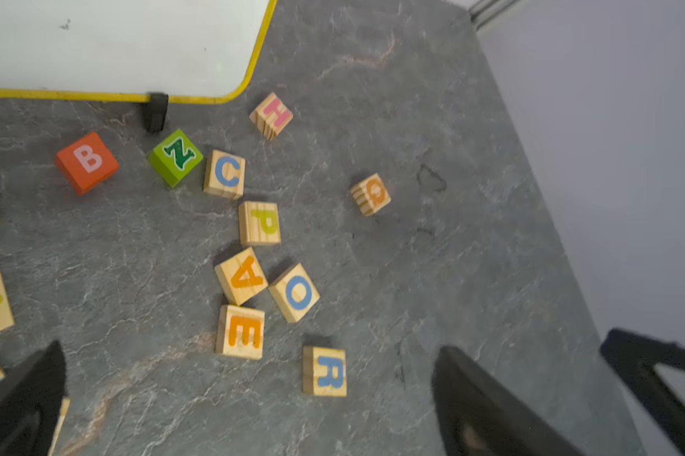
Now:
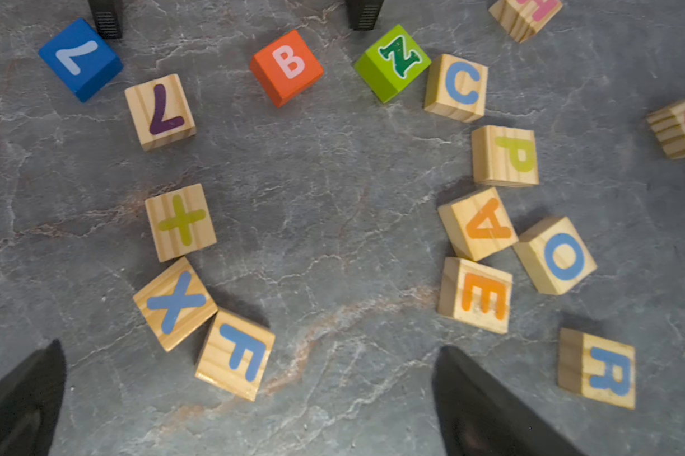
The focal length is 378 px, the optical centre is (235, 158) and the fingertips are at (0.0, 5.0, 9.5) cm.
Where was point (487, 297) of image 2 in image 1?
[247, 332]
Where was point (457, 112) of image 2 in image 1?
[225, 193]
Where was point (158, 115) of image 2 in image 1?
out of view
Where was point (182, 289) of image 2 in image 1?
out of view
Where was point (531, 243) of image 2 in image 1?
[277, 286]
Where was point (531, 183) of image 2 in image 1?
[276, 242]
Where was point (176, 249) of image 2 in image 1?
out of view
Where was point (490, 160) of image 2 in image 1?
[248, 227]
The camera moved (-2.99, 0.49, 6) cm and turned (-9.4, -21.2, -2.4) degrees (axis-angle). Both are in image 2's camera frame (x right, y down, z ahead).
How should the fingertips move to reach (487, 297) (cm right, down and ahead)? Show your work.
In image 1: (247, 332)
Lens distortion: small
With the camera's turn undone = (247, 332) rotated by (9.4, 21.2, 2.4) degrees = (384, 275)
Shift in x = 384 - 487 = -103 px
Pixels from centre = 384 - 235 = 149 px
Depth = (focal length * move right - pixels from centre * move ahead) / shift = (378 * (-2.99) - 149 * 6) / (-103) = (-1130.22 - 894) / (-103) = -2024.22 / (-103) = 19.7 cm
Right of the camera ≈ 13.2 cm
Down from the camera ≈ 6.8 cm
Offset = (right, down, depth) - fingertips = (13.2, 6.8, 19.7) - (0.0, 5.0, 9.5) = (13.2, 1.8, 10.2) cm
Between the fingers? no
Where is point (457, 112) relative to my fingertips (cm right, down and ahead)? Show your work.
In image 1: (225, 193)
Lens distortion: small
With the camera's turn undone = (225, 193) rotated by (9.4, 21.2, 2.4) degrees = (370, 133)
Shift in x = 370 - 457 = -87 px
Pixels from centre = 370 - 235 = 135 px
Depth = (focal length * move right - pixels from centre * move ahead) / shift = (378 * (-2.99) - 135 * 6) / (-87) = (-1130.22 - 810) / (-87) = -1940.22 / (-87) = 22.3 cm
Right of the camera ≈ 13.2 cm
Down from the camera ≈ -2.5 cm
Offset = (right, down, depth) - fingertips = (13.2, -2.5, 22.3) - (0.0, 5.0, 9.5) = (13.2, -7.5, 12.8) cm
Between the fingers? no
